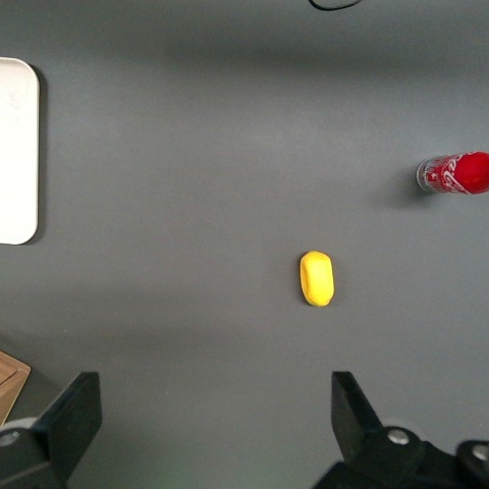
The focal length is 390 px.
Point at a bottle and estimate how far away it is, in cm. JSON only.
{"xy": [473, 173], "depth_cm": 44.8}
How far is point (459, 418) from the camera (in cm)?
63.8
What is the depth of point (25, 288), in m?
0.608
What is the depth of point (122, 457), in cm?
65.2
